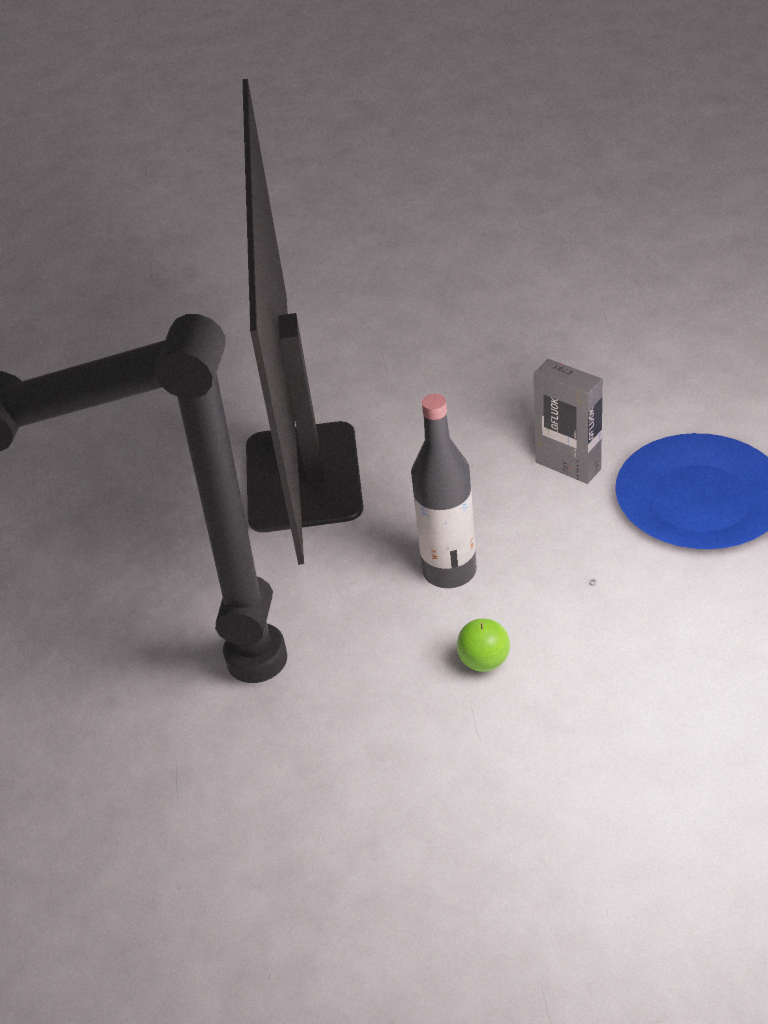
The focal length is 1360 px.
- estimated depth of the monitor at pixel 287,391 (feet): 6
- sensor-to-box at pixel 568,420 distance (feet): 6
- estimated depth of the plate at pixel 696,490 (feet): 6
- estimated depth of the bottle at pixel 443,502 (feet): 6
